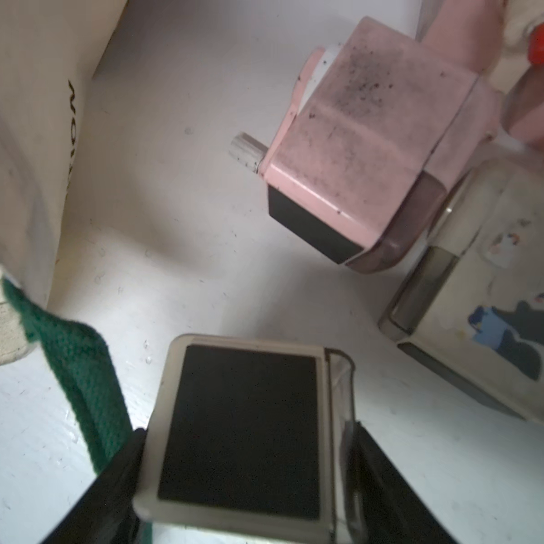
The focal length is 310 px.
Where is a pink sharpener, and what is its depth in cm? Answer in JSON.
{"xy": [361, 165], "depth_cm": 11.1}
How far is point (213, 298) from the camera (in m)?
0.165
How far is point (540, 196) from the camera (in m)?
0.110
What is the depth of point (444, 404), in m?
0.153
